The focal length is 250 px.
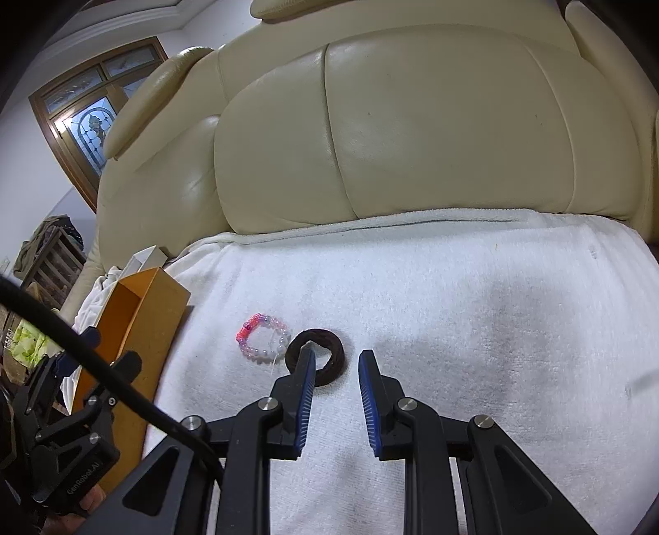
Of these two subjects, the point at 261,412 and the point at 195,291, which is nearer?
the point at 261,412

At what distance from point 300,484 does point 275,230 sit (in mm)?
299

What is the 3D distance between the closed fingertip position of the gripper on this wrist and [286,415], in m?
0.06

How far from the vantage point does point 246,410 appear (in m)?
0.07

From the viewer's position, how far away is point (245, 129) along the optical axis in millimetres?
300

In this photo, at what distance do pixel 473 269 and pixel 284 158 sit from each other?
24.7 cm

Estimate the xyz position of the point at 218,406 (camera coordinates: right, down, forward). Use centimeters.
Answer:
(-10.1, 10.1, 18.9)

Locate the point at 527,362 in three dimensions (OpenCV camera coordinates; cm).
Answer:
(13.2, 4.9, 13.1)

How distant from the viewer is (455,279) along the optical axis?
19.4cm

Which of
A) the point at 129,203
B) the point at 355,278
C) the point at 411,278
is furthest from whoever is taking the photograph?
the point at 129,203

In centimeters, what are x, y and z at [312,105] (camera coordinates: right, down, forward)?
(-2.5, -21.7, 23.9)

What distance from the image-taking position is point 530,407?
11.2 cm

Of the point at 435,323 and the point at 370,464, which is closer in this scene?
the point at 370,464

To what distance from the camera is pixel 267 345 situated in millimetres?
214

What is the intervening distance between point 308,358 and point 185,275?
35.2cm

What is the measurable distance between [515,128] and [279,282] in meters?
0.31

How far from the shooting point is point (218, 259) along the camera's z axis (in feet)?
1.18

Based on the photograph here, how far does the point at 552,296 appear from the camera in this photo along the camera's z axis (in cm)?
14.8

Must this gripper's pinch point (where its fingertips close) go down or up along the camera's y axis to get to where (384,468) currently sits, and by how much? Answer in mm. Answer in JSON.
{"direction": "down", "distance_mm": 73}

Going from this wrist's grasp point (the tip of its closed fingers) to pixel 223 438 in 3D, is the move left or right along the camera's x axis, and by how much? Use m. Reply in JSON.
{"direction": "left", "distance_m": 0.037}

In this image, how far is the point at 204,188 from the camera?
1.279 ft

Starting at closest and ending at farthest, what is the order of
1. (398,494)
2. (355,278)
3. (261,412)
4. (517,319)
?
1. (261,412)
2. (398,494)
3. (517,319)
4. (355,278)

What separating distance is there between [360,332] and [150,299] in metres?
0.24

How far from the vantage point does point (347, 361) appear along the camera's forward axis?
0.18 meters

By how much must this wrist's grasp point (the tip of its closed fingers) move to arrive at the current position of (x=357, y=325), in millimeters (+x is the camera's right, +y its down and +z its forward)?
(17, -9, 70)

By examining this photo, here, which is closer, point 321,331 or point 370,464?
point 370,464

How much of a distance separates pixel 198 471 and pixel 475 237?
26.3 cm
